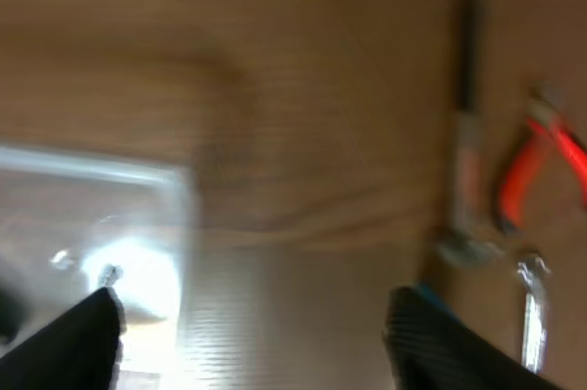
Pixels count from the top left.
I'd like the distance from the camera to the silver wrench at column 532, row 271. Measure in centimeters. About 31.3 cm
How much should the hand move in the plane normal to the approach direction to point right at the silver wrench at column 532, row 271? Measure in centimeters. Right 20.8 cm, down 12.9 cm
